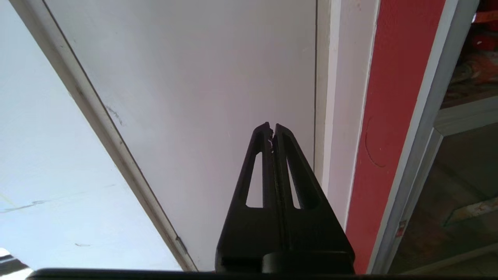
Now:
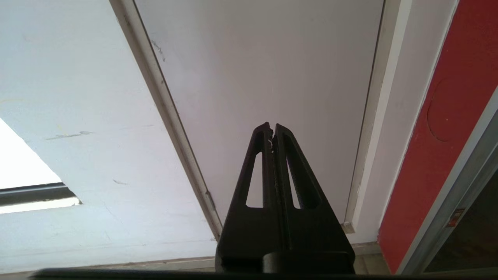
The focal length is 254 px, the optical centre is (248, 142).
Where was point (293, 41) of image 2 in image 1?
[243, 94]
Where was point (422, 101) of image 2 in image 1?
[359, 132]
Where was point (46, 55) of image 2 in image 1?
out of view
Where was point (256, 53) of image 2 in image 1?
[210, 108]
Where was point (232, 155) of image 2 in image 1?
[198, 199]
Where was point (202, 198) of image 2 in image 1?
[172, 245]
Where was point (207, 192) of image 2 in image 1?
[177, 238]
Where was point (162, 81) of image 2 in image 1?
[120, 142]
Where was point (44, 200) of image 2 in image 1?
out of view
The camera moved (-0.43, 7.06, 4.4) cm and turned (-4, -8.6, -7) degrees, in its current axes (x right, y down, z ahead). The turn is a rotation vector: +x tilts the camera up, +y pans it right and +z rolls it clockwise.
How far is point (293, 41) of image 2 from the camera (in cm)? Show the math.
In image 1: (243, 94)
Lens distortion: small
Corrected for the turn = (243, 94) rotated by (4, 8.6, 7) degrees = (289, 77)
Shift in y = 77 - 41 = 36 px
Pixels from centre = 77 - 142 = -65 px
Depth = (focal length * move down - pixels from centre * move ahead) / shift = (254 * 7.06 - (-65) * 4.4) / 36 = (1793.24 - (-286)) / 36 = 2079.24 / 36 = 57.8 cm
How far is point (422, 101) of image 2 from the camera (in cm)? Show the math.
In image 1: (359, 132)
Lens distortion: small
Corrected for the turn = (359, 132) rotated by (4, 8.6, 7) degrees = (410, 130)
Shift in y = 130 - 101 = 29 px
Pixels from centre = 130 - 142 = -12 px
Depth = (focal length * move down - pixels from centre * move ahead) / shift = (254 * 7.06 - (-12) * 4.4) / 29 = (1793.24 - (-52.8)) / 29 = 1846.04 / 29 = 63.7 cm
